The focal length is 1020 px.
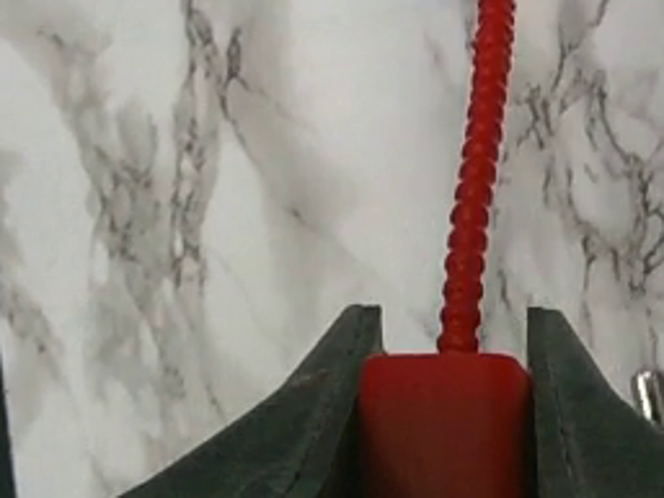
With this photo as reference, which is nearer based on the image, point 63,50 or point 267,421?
point 267,421

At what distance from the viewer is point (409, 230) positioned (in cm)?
24.9

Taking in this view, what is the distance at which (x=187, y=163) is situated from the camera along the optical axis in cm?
28.9

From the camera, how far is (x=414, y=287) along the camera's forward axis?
0.248 metres

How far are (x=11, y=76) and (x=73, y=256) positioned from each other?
64 mm

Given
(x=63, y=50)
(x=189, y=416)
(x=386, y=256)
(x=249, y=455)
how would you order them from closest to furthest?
1. (x=249, y=455)
2. (x=386, y=256)
3. (x=189, y=416)
4. (x=63, y=50)

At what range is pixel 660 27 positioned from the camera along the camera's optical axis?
0.712ft

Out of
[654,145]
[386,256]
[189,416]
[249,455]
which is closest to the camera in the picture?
[249,455]

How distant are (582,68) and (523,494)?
143 millimetres

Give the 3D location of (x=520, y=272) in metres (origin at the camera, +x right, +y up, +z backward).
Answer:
(0.044, -0.005, -0.232)

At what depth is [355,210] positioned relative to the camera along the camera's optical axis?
0.847 feet

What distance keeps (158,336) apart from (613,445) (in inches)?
8.40

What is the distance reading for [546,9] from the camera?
233 mm

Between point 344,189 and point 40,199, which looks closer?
point 344,189

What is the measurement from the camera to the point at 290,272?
0.268 meters

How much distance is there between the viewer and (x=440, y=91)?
0.247 meters

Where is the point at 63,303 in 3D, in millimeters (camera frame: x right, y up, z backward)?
(-76, -15, -311)

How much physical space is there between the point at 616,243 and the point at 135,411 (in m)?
0.144

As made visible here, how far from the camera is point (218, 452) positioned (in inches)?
3.77

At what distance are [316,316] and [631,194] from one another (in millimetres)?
87

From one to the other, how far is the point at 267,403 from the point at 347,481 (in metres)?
0.011

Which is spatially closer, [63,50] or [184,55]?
[184,55]

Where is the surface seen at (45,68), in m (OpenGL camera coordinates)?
(-0.086, 0.055, -0.323)
